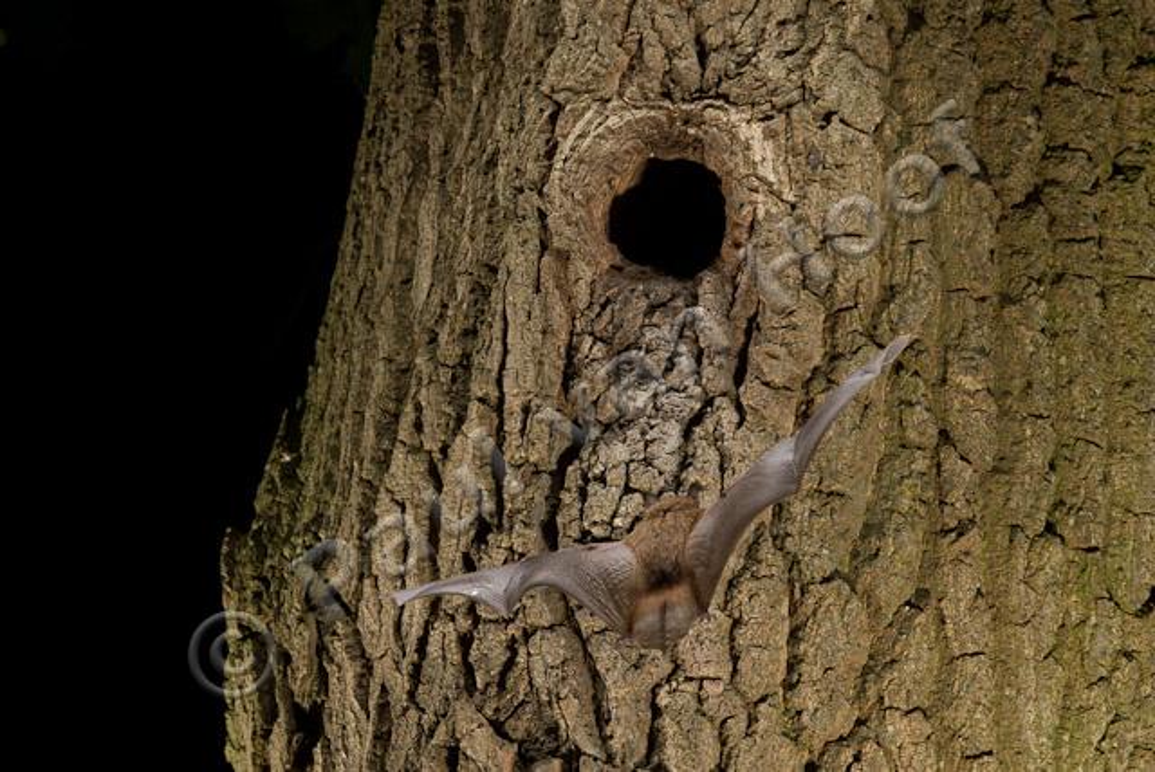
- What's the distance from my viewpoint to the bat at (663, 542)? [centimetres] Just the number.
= 74.1
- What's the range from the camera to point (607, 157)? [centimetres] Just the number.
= 77.5
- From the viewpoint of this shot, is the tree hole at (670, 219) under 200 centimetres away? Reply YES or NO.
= YES
